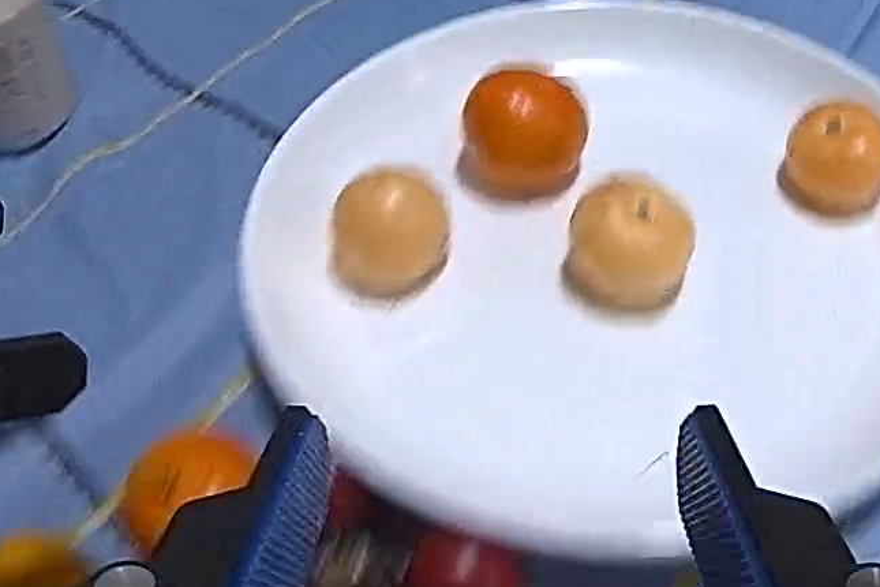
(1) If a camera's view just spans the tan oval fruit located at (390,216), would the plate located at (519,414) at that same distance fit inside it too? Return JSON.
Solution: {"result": "no"}
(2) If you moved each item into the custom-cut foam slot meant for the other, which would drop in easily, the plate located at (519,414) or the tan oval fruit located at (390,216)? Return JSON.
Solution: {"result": "the tan oval fruit"}
